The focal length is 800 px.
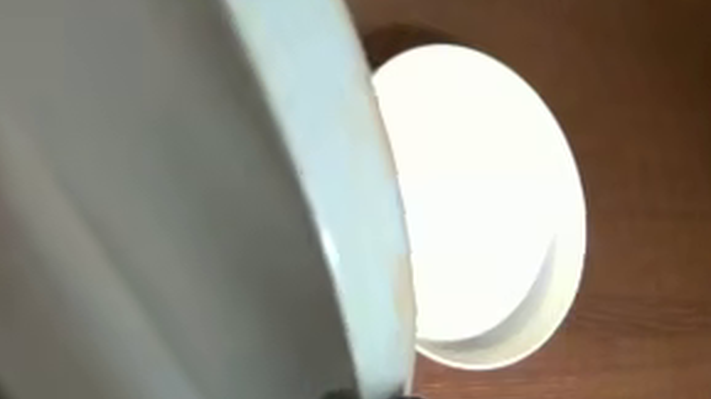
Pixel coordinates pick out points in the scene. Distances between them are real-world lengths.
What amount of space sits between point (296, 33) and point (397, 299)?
0.108 feet

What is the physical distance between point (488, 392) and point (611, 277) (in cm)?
13.6

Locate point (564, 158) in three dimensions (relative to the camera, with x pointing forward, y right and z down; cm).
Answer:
(50.6, 13.3, -2.6)

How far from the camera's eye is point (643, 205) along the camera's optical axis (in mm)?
576

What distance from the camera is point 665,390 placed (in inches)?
21.76

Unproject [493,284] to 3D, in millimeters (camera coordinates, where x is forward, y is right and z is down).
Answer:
(479, 82, 50)

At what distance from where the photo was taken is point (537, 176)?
1.671ft

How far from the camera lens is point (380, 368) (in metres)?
0.09

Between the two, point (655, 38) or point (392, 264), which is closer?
point (392, 264)

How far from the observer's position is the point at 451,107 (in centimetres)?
48.0

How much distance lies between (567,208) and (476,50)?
116 millimetres

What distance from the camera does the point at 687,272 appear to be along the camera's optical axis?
1.931 feet

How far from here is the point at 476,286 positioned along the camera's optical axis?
47.1cm

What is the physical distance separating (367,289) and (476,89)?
40.8 centimetres

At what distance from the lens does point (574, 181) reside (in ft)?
1.66
